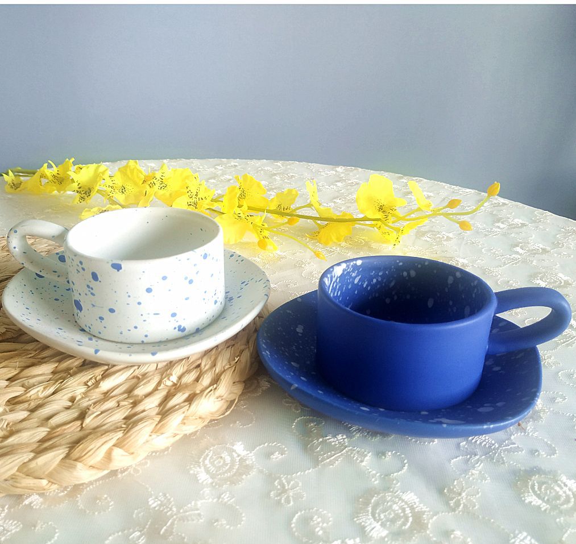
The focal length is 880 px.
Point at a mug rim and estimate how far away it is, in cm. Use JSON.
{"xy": [404, 324], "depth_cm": 42.9}
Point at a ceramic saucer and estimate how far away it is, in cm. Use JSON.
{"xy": [451, 422], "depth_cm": 43.5}
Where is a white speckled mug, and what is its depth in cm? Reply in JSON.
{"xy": [133, 271], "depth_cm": 45.4}
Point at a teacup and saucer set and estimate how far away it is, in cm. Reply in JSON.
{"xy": [411, 348], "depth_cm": 43.3}
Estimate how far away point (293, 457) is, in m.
0.445
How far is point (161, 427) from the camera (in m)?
0.442
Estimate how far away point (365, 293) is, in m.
0.509
